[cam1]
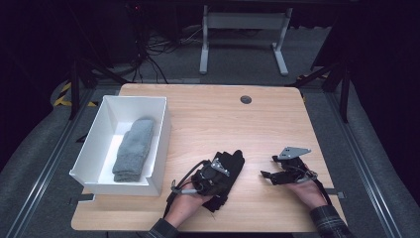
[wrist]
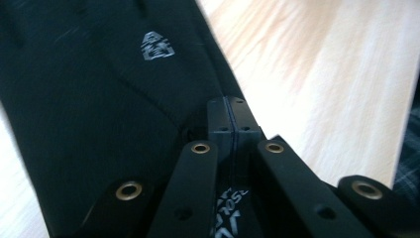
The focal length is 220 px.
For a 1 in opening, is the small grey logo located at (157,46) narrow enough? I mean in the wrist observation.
yes
